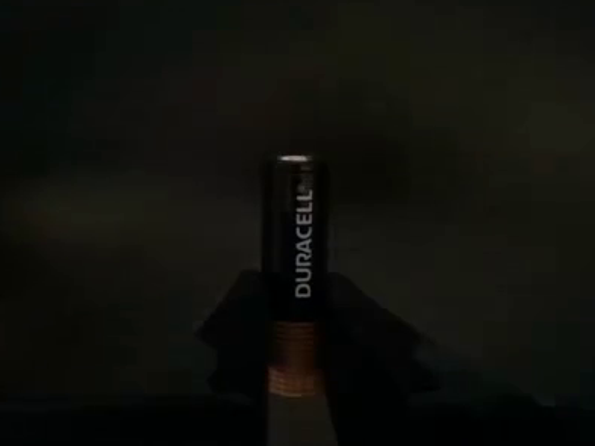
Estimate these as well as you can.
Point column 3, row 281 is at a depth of 242 mm.
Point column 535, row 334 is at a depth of 234 mm.
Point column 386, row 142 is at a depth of 218 mm.
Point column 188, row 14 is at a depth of 210 mm.
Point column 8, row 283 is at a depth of 241 mm.
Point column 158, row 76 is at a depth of 216 mm.
